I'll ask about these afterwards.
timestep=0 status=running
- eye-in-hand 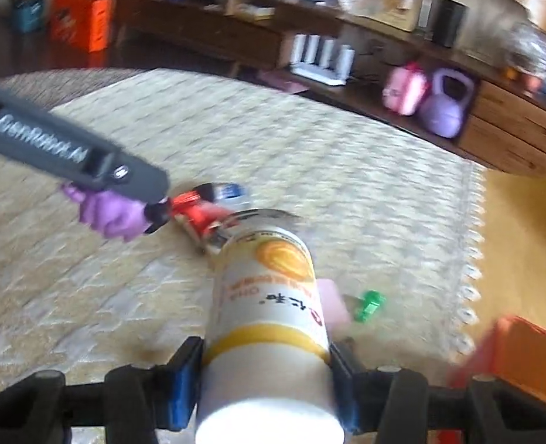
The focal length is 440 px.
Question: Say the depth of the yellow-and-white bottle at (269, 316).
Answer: ~0.123 meters

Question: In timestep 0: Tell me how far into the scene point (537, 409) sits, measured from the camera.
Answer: ~0.069 meters

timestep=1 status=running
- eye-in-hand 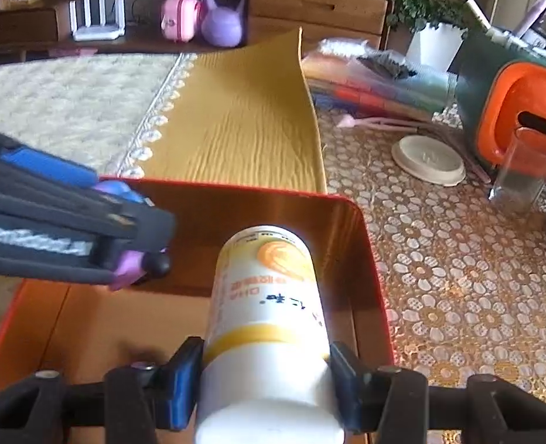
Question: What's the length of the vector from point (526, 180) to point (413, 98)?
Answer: ~0.174 meters

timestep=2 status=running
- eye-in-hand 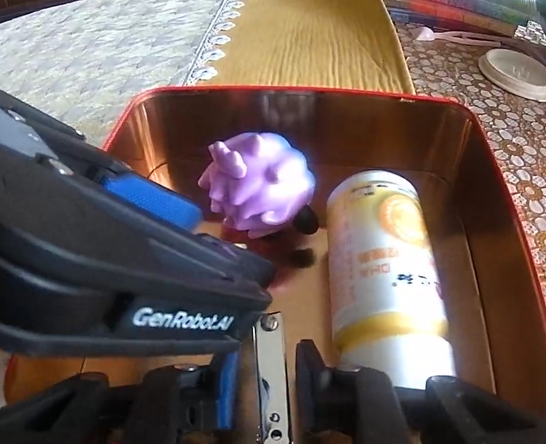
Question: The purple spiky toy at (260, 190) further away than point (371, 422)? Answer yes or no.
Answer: Yes

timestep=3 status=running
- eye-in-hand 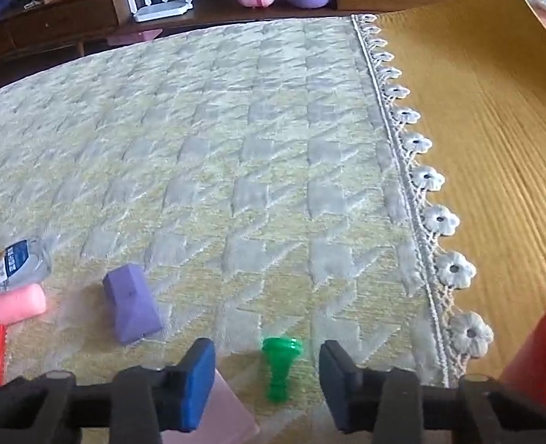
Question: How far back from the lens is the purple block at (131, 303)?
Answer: ~0.188 meters

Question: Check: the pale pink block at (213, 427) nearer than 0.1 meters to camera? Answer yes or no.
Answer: No

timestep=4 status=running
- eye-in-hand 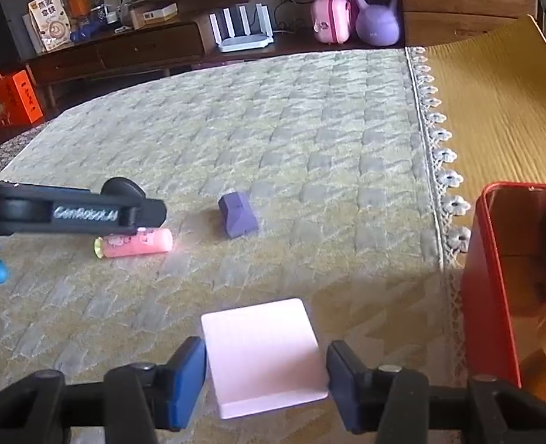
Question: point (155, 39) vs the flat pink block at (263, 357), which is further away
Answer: Point (155, 39)

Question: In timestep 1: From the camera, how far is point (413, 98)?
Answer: ~0.489 meters

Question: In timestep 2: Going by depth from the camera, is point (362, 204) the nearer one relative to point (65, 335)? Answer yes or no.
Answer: No

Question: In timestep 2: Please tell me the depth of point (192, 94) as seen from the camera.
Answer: ~0.224 meters

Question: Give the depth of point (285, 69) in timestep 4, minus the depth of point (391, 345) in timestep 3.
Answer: 0.385 meters

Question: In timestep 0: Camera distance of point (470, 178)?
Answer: ~0.578 meters

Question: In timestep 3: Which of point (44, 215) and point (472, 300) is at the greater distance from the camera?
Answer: Point (44, 215)

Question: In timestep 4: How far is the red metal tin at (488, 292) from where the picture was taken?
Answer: ~0.165 meters

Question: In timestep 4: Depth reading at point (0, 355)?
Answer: ~0.253 meters

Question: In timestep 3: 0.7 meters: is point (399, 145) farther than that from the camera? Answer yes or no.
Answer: No

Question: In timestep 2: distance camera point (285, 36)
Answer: ~0.406 meters

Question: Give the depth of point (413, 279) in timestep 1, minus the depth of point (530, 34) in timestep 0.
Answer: -1.054 meters

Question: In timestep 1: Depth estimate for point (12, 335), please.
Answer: ~0.177 meters

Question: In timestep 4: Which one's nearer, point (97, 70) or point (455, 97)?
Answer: Point (455, 97)

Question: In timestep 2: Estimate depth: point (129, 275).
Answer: ~0.066 meters

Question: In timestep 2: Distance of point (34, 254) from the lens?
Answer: ~0.053 meters

